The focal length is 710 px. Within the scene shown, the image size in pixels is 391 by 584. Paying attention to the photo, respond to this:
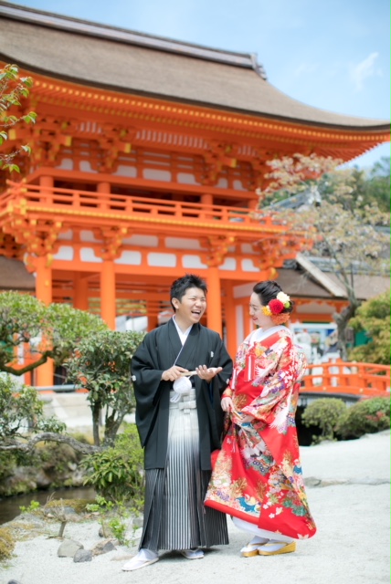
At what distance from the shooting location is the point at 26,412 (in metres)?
7.00

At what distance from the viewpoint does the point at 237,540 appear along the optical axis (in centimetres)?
471

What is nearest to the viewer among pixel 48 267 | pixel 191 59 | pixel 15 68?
pixel 15 68

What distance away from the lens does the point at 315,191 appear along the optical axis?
17.8m

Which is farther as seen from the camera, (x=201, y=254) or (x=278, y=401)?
(x=201, y=254)

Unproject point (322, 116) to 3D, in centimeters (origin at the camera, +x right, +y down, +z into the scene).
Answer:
(343, -473, 1906)

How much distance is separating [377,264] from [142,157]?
6.70 metres

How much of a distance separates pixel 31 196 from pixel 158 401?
10775 mm

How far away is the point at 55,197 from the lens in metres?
14.3

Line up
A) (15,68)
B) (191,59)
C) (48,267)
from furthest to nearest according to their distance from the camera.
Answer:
(191,59) > (48,267) > (15,68)

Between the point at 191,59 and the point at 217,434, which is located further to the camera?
the point at 191,59

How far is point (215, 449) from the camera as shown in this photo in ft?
14.4

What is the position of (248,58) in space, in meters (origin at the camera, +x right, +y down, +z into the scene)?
(1.71, -7.48, 22.70)

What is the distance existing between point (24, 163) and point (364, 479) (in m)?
11.9

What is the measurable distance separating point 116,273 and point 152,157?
2973 millimetres

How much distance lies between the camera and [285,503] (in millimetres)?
4094

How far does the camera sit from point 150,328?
21.2m

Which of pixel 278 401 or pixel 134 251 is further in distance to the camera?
pixel 134 251

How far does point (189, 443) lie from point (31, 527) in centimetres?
238

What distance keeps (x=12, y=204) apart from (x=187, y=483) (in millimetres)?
10684

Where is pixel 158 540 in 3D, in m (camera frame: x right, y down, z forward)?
(-0.22, 1.47, 4.17)

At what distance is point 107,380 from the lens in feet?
21.9

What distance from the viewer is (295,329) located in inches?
792
